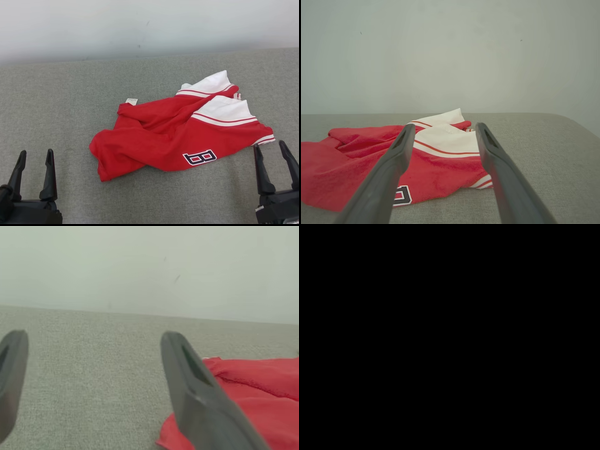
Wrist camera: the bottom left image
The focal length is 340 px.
Question: Any idea how far point <129, 435> is from point <55, 433>? (in meters) Just the number.
Answer: 0.055

Question: Could you estimate how far point <55, 433> is from the camera? (in meters) Just the number.
Answer: 0.238

Question: How far from the camera would you say point <97, 411> is? (in meters) Just the number.
Answer: 0.267

Question: i need the depth for point <54, 234>
(in meters) Just the number.
Answer: 0.539

